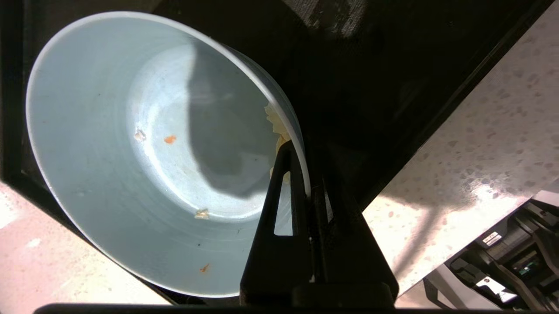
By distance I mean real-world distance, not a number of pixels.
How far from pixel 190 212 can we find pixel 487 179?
171 millimetres

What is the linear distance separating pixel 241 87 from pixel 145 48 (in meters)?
0.049

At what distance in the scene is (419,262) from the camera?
169mm

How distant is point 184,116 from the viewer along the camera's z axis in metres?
0.166

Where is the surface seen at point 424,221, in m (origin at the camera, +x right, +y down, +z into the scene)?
(0.082, 0.036, 0.158)

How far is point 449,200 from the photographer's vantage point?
0.149 m

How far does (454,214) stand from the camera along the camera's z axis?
151 mm

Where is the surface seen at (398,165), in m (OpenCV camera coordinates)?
(0.063, 0.004, 0.149)

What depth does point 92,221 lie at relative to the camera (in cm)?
15.3

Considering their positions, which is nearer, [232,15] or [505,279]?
[232,15]

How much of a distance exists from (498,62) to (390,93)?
1.78 inches

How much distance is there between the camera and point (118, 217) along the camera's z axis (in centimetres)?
16.1

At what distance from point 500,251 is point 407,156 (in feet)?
2.902

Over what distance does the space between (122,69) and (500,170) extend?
19.4 cm

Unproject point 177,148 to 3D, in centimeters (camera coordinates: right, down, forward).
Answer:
(-6.5, -0.6, 17.5)

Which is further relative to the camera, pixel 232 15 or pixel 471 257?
pixel 471 257

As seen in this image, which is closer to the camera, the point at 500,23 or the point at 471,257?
the point at 500,23

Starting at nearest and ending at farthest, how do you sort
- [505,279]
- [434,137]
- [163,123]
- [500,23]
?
[500,23] → [434,137] → [163,123] → [505,279]

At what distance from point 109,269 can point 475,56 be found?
0.346 metres

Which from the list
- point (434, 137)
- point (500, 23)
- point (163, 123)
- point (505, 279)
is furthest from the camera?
point (505, 279)

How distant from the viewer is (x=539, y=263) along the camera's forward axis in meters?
0.761

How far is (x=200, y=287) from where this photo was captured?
0.479 feet

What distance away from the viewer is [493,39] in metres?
0.117
